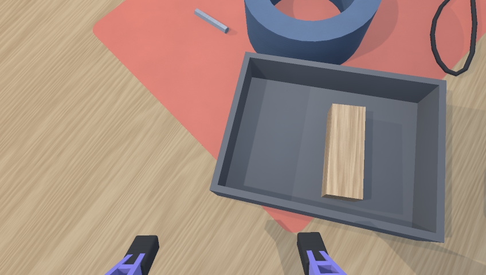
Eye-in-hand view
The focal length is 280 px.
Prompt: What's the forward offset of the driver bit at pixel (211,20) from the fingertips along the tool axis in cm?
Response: 20.0

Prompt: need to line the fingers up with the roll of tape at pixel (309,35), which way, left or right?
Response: right

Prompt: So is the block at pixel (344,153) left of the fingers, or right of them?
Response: right

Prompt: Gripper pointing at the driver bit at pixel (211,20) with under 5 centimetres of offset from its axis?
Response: no

